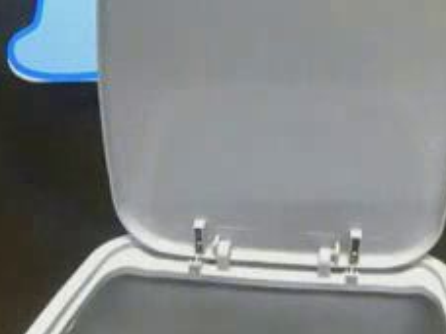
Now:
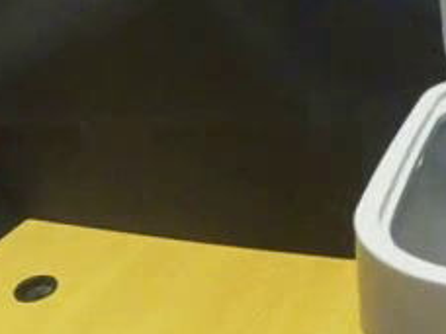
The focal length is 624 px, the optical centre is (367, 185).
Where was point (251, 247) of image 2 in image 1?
out of view
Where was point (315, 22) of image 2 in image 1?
[34, 140]
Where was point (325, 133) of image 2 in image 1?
[45, 246]
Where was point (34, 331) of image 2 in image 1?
out of view
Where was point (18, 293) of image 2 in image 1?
out of view
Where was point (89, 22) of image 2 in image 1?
out of view
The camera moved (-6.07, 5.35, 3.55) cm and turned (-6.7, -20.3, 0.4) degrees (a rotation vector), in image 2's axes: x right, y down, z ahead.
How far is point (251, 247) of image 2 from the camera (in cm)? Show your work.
Same point in image 1: out of view, so can't triangulate
Depth: about 66.7 cm
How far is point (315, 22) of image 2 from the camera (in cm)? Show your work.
Same point in image 1: (34, 140)
Lens distortion: too large to triangulate
Depth: about 51.0 cm
